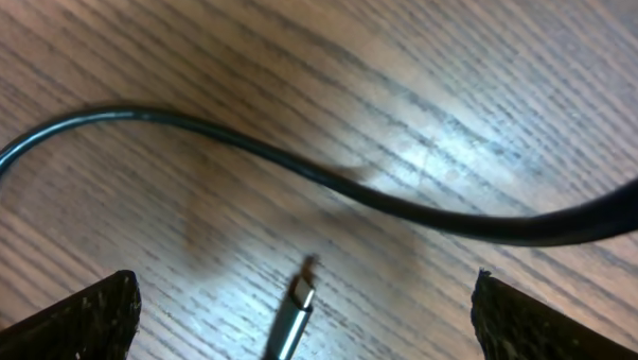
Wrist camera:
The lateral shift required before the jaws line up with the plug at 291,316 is 0.6 cm left.
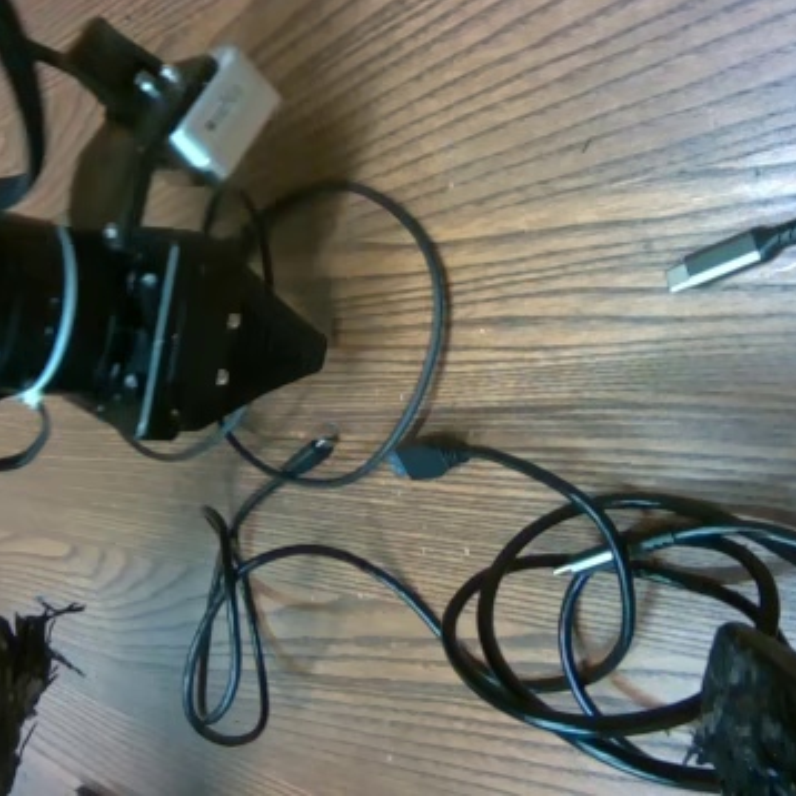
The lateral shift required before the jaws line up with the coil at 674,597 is 10.3 cm right.
